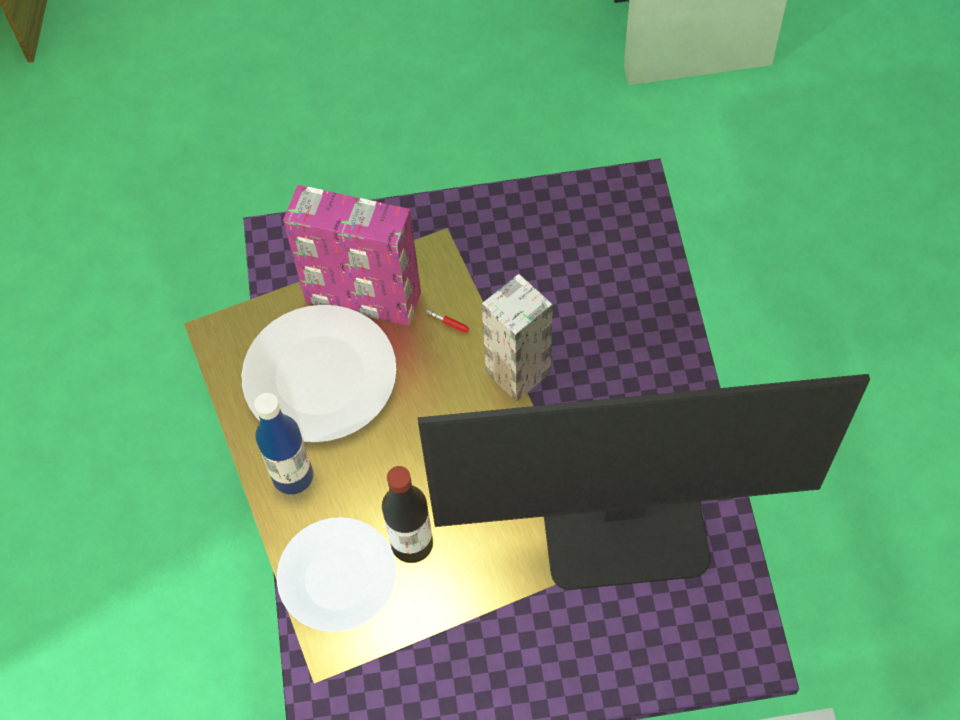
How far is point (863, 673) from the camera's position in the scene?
2.520 m

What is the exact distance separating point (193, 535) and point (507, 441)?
1176 millimetres

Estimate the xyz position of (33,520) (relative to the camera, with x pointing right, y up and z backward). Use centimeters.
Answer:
(-85.4, -30.7, -270.9)

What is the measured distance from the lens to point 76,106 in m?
3.182

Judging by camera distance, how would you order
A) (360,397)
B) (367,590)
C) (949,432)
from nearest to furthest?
(367,590)
(360,397)
(949,432)

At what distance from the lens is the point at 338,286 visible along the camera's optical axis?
2093 mm

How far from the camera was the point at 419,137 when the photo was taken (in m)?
3.112

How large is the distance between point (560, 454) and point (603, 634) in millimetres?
315

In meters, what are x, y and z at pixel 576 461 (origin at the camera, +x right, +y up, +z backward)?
(0.120, -0.126, -1.756)

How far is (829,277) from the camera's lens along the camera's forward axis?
2910 mm

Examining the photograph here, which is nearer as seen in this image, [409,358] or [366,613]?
[366,613]

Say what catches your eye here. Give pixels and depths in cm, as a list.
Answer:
- bottle [282, 447]: 188.9 cm
- plug [450, 321]: 213.0 cm

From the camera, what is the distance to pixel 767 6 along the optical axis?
299.6 cm

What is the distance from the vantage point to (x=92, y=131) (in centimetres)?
314.7

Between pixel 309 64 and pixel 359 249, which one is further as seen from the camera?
pixel 309 64

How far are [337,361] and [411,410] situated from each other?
0.454 feet

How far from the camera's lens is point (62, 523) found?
8.873 ft

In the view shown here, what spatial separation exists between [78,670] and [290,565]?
823 mm
